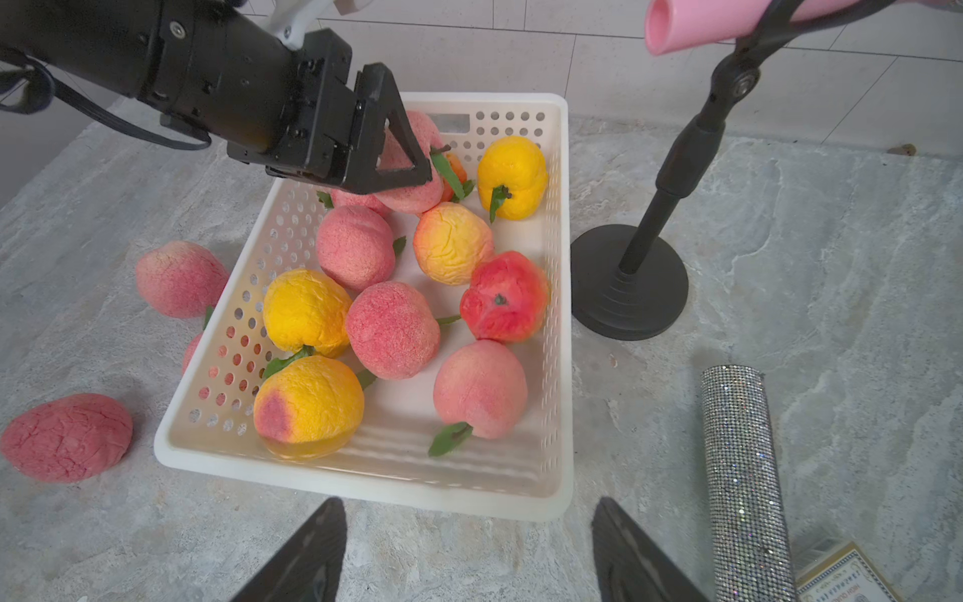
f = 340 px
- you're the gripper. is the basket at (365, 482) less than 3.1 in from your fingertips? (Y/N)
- N
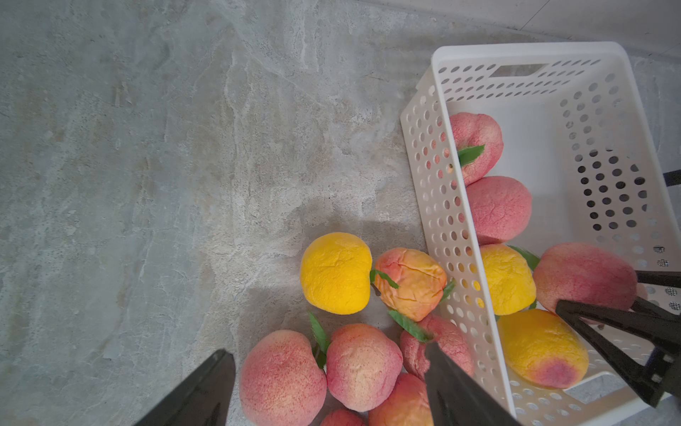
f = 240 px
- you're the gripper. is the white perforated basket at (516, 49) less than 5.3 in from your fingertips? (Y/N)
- N
